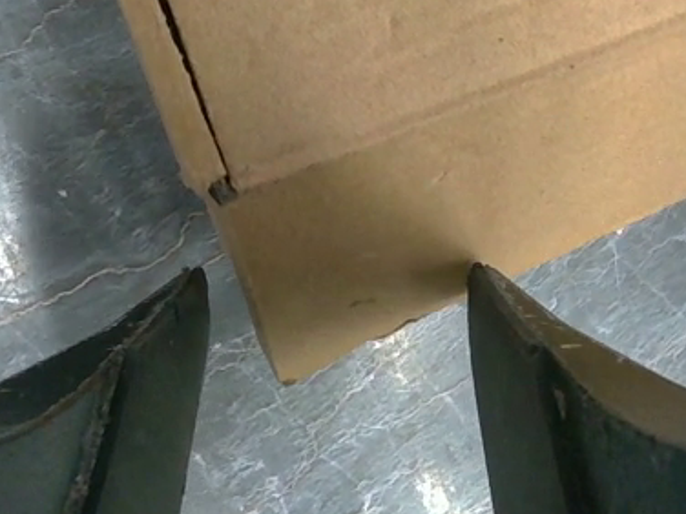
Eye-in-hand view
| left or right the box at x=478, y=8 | Right |
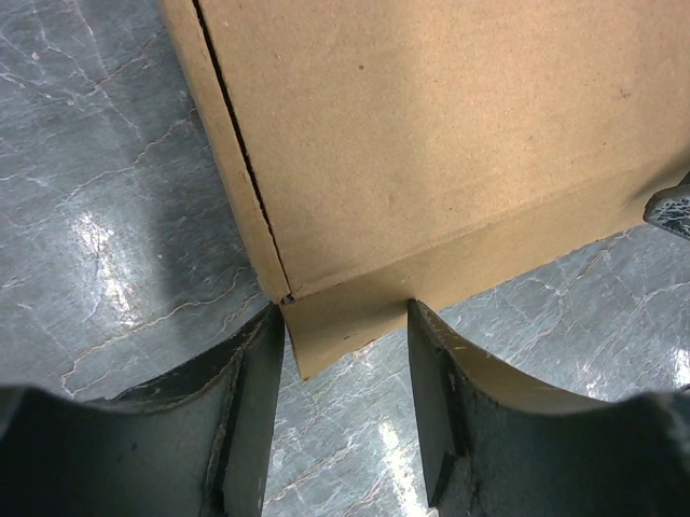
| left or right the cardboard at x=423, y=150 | Right |
